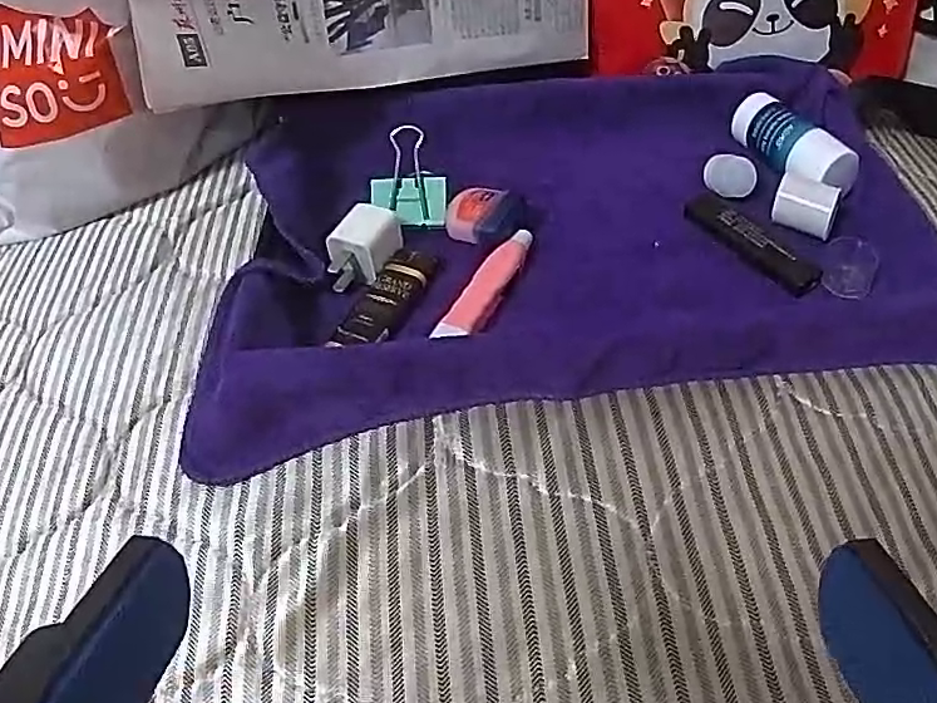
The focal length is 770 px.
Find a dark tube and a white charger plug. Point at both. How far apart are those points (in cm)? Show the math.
Dark tube: pixel (389, 298), depth ≈ 35.5 cm
White charger plug: pixel (356, 244), depth ≈ 36.1 cm
Offset in the image plane ≈ 3.1 cm
Depth offset = 36.1 - 35.5 = 0.6 cm
Total distance = sqrt(offset in the image plane^2 + depth offset^2) = sqrt(3.1^2 + 0.6^2) = 3.2 cm
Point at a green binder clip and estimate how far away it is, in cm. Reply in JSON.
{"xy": [407, 195], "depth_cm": 40.3}
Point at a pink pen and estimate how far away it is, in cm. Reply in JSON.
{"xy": [483, 281], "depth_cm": 35.7}
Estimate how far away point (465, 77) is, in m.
0.447
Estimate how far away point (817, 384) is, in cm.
32.1
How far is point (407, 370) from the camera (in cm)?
30.8
